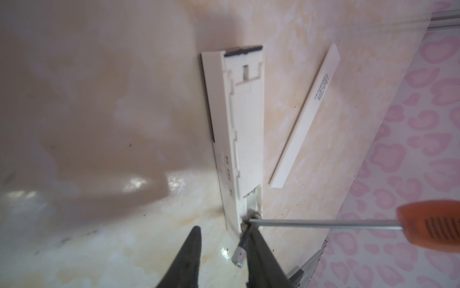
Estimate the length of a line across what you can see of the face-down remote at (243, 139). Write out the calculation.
Actual size: about 11.0 cm
Endpoints: (231, 48), (253, 209)
Apparent size = sqrt((253 - 231)^2 + (209 - 48)^2) = 162 px
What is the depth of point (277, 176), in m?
0.179
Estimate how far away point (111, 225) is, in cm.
8.9
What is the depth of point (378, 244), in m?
0.519
